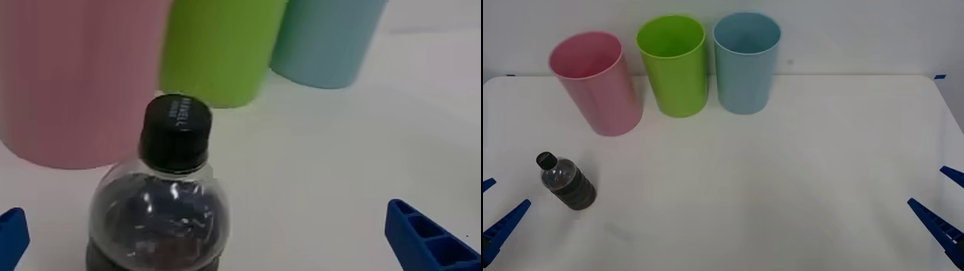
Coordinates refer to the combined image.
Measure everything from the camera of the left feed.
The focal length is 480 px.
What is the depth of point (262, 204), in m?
0.44
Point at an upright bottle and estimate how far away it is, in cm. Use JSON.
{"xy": [152, 264], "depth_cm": 20.9}
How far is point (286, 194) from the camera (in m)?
0.45
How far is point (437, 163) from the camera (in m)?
0.55
